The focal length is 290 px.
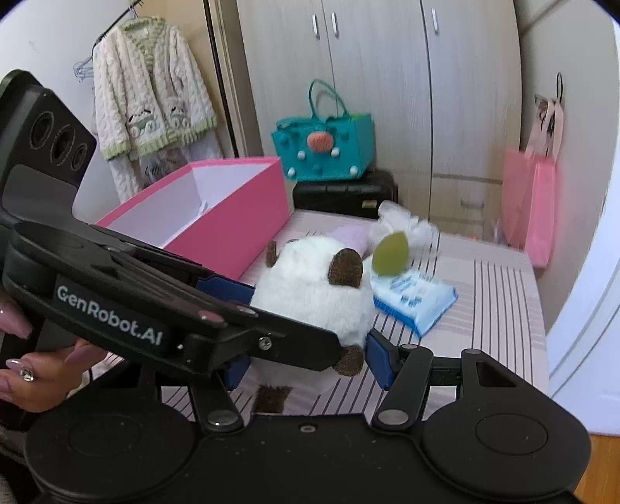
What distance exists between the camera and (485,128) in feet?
2.62

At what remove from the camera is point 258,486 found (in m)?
0.04

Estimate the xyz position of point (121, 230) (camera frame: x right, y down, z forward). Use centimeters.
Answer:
(-29.5, -6.2, 38.7)

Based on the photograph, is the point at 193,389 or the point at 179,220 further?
the point at 179,220

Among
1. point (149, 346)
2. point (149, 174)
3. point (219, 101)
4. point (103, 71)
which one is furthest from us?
point (149, 174)

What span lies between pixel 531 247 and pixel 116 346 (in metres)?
0.77

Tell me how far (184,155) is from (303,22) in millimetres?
879

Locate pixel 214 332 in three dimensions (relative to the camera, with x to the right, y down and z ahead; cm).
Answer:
(-2.3, 1.6, 6.9)

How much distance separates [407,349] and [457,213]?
1136 mm

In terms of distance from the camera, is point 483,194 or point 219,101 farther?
point 219,101

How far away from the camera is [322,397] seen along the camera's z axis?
0.763 ft

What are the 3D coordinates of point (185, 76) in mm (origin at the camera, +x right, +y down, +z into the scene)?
(-543, -864, 994)

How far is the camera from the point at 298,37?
2.682ft

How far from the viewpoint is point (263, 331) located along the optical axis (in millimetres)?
99

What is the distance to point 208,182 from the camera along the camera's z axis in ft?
1.68

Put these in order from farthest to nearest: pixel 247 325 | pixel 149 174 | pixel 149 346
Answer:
1. pixel 149 174
2. pixel 247 325
3. pixel 149 346

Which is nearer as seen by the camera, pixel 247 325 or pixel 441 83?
pixel 247 325

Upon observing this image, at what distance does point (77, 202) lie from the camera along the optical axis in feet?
3.99

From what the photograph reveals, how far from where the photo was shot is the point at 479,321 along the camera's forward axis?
27.0cm

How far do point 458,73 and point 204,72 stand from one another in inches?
42.63

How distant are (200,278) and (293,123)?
0.91 m

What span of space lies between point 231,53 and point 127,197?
808 mm

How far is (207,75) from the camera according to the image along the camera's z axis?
3.499 feet
